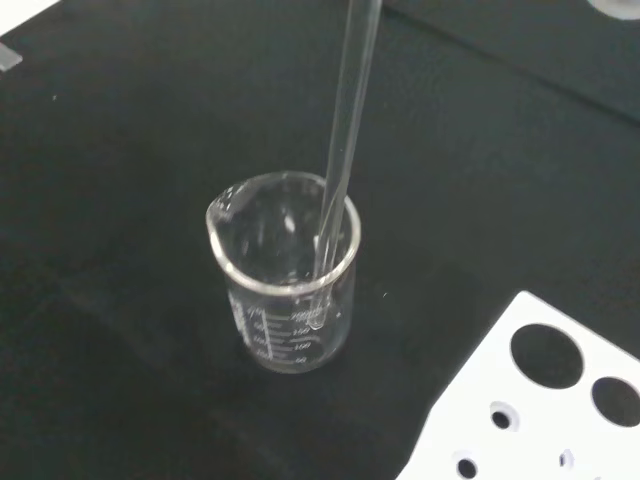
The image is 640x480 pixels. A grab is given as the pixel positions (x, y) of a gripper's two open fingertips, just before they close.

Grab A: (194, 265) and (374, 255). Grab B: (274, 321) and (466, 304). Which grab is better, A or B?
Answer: A

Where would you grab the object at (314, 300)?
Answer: [[192, 270], [377, 255]]

